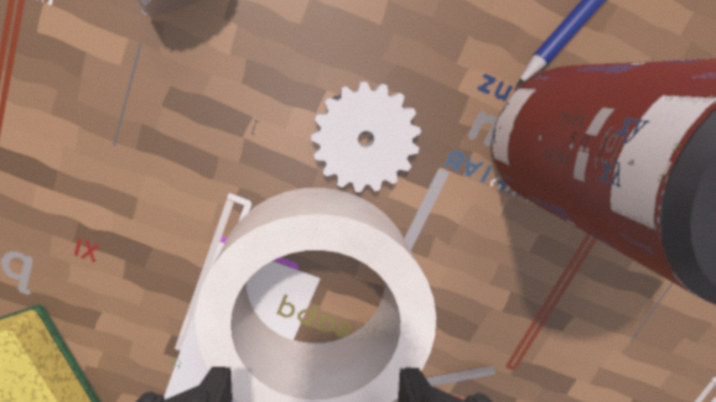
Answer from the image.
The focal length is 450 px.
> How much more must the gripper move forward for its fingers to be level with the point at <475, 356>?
3.4 inches
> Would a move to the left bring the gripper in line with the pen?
no
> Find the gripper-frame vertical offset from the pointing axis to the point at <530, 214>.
1.7 inches up
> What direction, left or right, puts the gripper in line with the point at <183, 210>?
left
